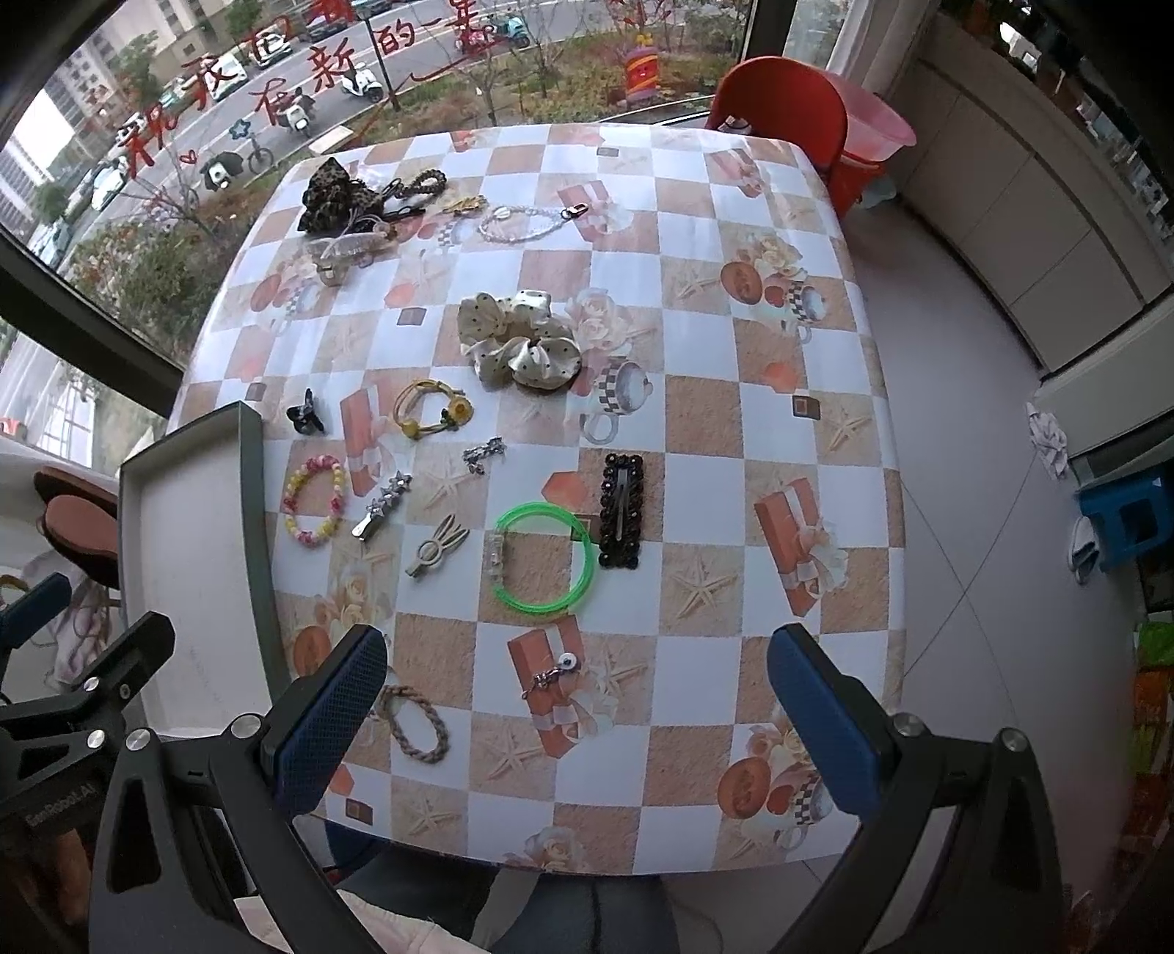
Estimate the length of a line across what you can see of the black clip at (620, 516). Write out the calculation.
True span ≈ 8.2 cm
Endpoints: (618, 568), (624, 454)
Apparent span = √((624 - 618)² + (568 - 454)²) = 114 px
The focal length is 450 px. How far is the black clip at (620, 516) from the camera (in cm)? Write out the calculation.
Distance = focal length × true span / apparent span = 450 × 8.2 / 114 = 32.4 cm
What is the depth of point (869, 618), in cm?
29.0
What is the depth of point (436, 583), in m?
0.315
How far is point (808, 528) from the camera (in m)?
0.313
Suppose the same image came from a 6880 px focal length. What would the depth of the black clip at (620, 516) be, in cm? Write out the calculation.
Distance = focal length × true span / apparent span = 6880 × 8.2 / 114 = 494.9 cm
